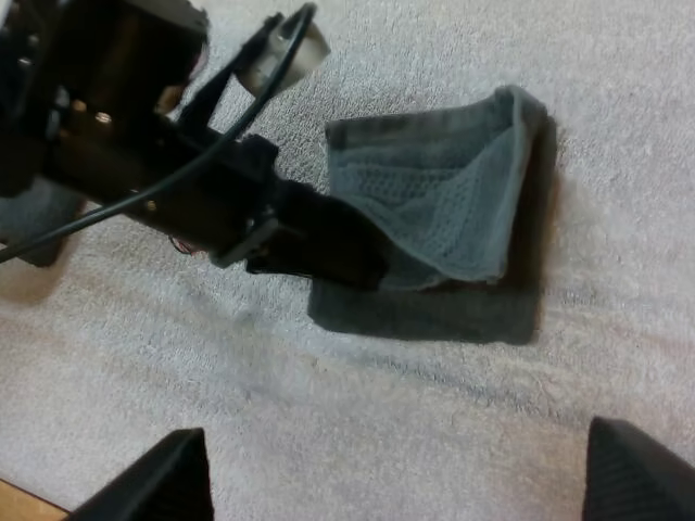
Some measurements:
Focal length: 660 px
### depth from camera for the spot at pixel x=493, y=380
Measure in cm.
38.9 cm.

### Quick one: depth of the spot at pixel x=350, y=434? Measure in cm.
41.3 cm.

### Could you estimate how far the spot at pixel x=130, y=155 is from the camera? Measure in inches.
11.4 in.

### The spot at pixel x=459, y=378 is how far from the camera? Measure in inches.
15.6 in.

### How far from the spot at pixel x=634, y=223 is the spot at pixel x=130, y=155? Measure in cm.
27.2 cm.

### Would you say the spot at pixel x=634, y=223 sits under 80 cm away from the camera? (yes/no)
Yes.

